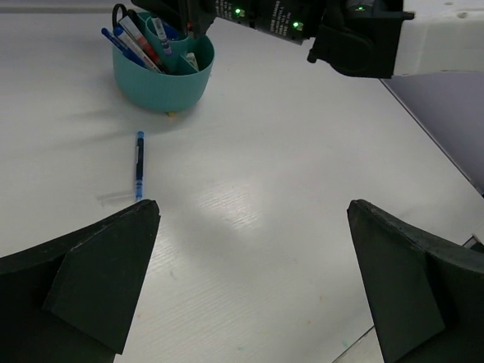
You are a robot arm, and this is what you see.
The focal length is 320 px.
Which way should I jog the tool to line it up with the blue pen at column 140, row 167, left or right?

left

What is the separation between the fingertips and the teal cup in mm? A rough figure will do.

around 367 mm

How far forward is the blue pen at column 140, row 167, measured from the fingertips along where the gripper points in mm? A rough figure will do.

around 201 mm

